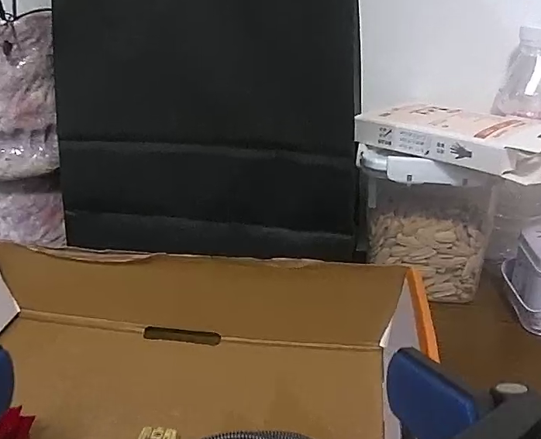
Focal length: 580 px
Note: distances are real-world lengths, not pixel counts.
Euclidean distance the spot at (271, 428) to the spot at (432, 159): 22 centimetres.
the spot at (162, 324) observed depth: 42 centimetres.
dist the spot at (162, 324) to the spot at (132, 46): 22 centimetres.
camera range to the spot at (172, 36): 42 centimetres.
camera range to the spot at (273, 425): 33 centimetres.
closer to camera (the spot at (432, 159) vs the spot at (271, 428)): The spot at (271, 428).
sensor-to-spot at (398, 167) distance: 42 centimetres.
